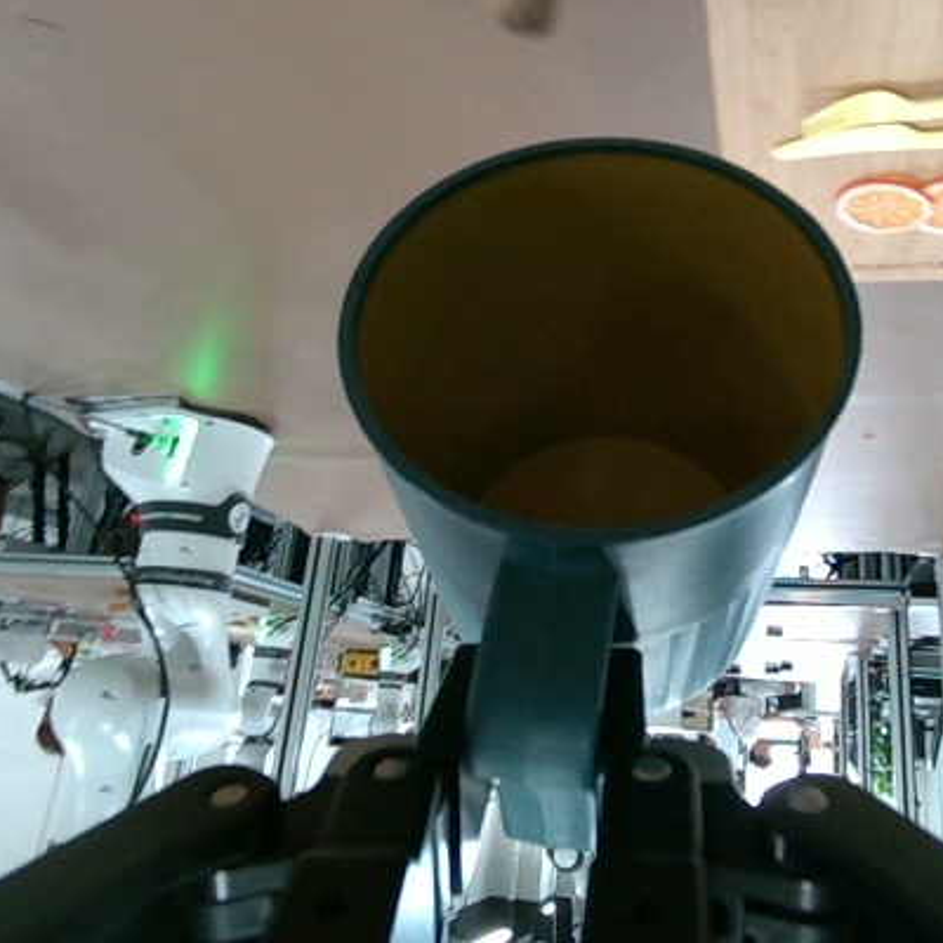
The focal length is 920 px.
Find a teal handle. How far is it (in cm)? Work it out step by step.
Location: (543, 649)
Edge pixels: (469, 690), (602, 702)
Span in pixels = sqrt((602 - 469)^2 + (702 - 690)^2) = 134 px
True span ≈ 1.8 cm
Depth = focal length * true span / span in pixels = 920 * 1.8 / 134 = 12.4 cm
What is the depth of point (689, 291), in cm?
17.8
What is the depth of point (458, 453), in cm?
19.4
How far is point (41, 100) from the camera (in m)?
0.55
